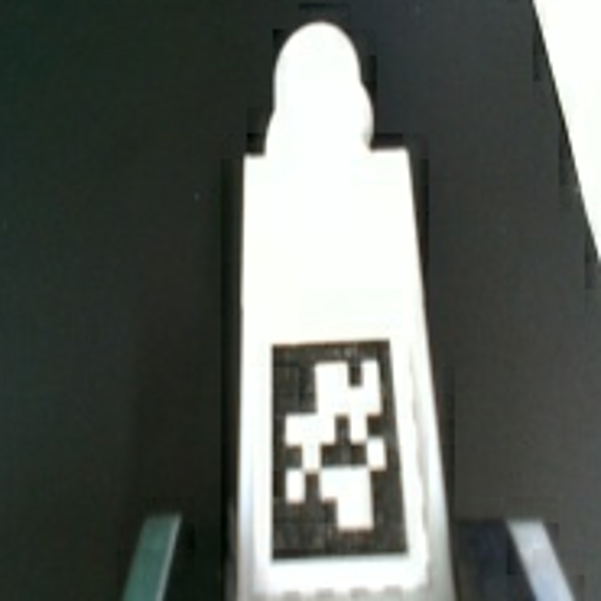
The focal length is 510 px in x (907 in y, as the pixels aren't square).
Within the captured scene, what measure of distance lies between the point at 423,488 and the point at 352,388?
1.4cm

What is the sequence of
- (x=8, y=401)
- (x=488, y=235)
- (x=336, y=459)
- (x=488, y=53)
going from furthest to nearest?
(x=488, y=53) → (x=488, y=235) → (x=8, y=401) → (x=336, y=459)

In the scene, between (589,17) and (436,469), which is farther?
(589,17)

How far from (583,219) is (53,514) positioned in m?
0.133

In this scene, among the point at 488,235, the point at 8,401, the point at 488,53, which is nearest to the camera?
the point at 8,401

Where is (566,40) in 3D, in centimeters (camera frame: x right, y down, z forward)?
(8.2, -4.5, 15.7)

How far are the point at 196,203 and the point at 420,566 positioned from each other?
0.077 m

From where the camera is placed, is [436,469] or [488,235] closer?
[436,469]

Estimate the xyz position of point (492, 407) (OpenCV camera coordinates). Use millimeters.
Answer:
(43, 14, 116)

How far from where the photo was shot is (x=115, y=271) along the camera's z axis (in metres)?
0.119

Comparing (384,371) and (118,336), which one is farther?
(118,336)

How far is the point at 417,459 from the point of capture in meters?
0.078

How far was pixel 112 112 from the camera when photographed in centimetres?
13.4

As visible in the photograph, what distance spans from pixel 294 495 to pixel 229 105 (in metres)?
0.080

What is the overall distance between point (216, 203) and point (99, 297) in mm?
30

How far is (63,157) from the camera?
12.8 centimetres

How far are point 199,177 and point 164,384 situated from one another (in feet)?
0.110

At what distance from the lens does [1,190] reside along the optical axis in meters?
0.123

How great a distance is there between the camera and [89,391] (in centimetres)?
11.0

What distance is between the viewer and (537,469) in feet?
0.370

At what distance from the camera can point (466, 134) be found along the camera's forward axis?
141 millimetres

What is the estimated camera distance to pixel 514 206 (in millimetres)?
135

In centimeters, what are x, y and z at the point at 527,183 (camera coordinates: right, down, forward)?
(6.1, -1.8, 13.8)
